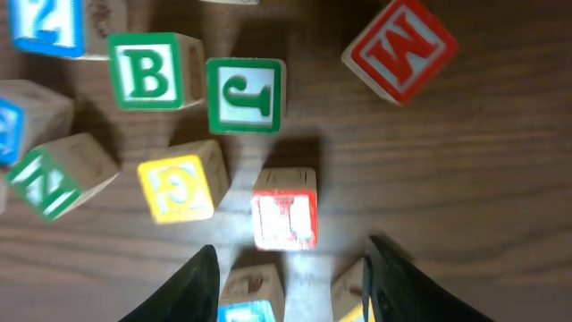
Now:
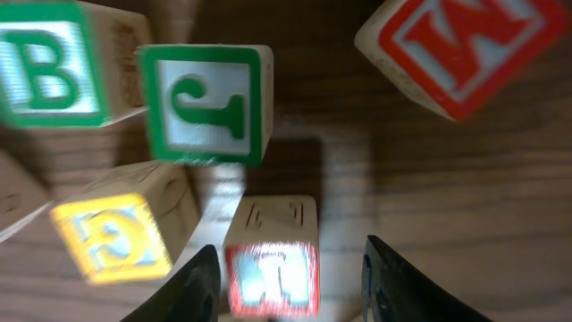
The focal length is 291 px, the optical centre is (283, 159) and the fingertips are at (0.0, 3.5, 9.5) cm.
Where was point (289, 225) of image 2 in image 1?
[296, 181]
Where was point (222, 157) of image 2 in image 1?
[254, 129]
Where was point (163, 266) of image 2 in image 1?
[207, 210]
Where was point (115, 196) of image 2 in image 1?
[180, 156]
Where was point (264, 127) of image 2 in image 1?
[281, 110]
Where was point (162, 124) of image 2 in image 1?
[218, 106]
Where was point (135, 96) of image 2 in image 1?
[196, 92]
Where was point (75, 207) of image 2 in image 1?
[152, 165]
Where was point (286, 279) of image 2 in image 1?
[294, 219]
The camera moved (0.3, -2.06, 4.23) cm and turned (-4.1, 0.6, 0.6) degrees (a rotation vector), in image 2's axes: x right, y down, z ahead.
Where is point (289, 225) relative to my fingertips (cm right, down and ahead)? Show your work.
Same point in image 1: (296, 181)
Lens distortion: small
With the camera's turn undone = (296, 181) rotated by (4.1, -0.6, -0.6) degrees = (293, 160)
Parallax in y = 160 - 225 = -65 px
Pixels from centre = 160 - 159 = 1 px
Depth = (focal length * move down - pixels from centre * move ahead) / parallax = (291 * (-2.06) - 1 * 4.23) / (-65) = (-599.46 - 4.23) / (-65) = -603.69 / (-65) = 9.3 cm
Right of the camera = (x - centre x) * depth / focal length = (289 - 283) * 9.3 / 291 = 0.2 cm
Down from the camera = (y - centre y) * depth / focal length = (225 - 159) * 9.3 / 291 = 2.1 cm
From the fingertips = (right, down, depth) - fingertips = (0.2, 2.1, 9.3) - (0.0, 3.5, 9.5) = (0.2, -1.4, -0.2) cm
Between the fingers? maybe
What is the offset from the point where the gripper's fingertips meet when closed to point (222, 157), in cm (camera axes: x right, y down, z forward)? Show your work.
Same point in image 1: (254, 129)
Lens distortion: small
With the camera's turn undone = (254, 129) rotated by (4.1, -0.6, -0.6) degrees = (250, 108)
Parallax in y = 108 - 157 = -49 px
Pixels from centre = 108 - 159 = -51 px
Depth = (focal length * move down - pixels from centre * move ahead) / parallax = (291 * (-2.06) - (-51) * 4.23) / (-49) = (-599.46 - (-215.73)) / (-49) = -383.73 / (-49) = 7.8 cm
Right of the camera = (x - centre x) * depth / focal length = (222 - 283) * 7.8 / 291 = -1.6 cm
Down from the camera = (y - centre y) * depth / focal length = (157 - 159) * 7.8 / 291 = -0.1 cm
From the fingertips = (right, down, depth) - fingertips = (-1.6, -0.1, 7.8) - (0.0, 3.5, 9.5) = (-1.6, -3.6, -1.7) cm
Between the fingers? no
